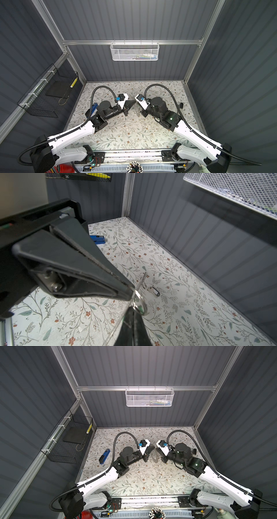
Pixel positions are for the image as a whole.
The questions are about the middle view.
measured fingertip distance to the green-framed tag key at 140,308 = 0.5 in
